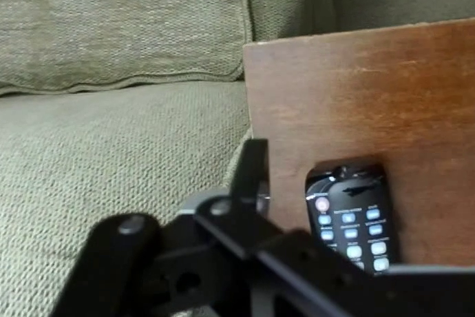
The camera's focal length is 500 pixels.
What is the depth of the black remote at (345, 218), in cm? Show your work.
Actual size ≈ 4.9 cm
Edges: (311, 224), (393, 211)
Size in pixels = sqrt((393 - 311)^2 + (224 - 211)^2) = 83 px
Depth = focal length * actual size / size in pixels = 500 * 4.9 / 83 = 29.5 cm
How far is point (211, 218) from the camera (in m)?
0.112
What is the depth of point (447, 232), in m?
0.311
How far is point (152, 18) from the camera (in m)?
0.472
